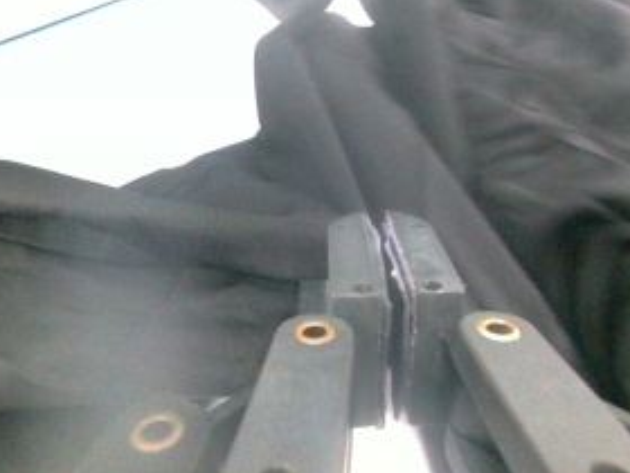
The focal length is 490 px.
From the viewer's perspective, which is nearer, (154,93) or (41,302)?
(41,302)

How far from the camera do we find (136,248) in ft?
0.53

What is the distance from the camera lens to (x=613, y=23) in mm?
202

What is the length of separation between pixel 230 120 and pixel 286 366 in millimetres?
176

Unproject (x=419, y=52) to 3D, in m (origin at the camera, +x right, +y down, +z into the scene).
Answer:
(0.041, -0.071, 0.187)

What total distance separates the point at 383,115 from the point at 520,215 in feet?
0.20

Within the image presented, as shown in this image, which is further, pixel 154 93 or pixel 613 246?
pixel 154 93

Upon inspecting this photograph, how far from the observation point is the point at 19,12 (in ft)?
0.94

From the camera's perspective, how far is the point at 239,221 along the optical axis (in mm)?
158

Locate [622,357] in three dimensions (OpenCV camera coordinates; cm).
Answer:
(6.1, 2.4, 9.5)

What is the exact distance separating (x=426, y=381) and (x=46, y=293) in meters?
0.13

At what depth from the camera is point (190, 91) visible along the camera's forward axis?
0.771 feet

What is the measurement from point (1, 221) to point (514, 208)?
0.17 metres

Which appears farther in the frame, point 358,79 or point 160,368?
point 358,79

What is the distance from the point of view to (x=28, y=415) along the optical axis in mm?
130

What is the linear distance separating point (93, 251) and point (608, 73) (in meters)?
0.20

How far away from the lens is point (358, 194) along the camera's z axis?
15.2 centimetres

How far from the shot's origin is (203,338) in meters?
0.14

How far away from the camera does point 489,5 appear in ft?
0.76

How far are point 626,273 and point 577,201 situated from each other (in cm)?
2.3

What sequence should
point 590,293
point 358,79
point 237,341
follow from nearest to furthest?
point 590,293 < point 237,341 < point 358,79

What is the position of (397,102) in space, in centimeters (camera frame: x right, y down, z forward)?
(3.0, -4.9, 17.9)

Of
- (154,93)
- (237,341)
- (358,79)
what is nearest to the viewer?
(237,341)
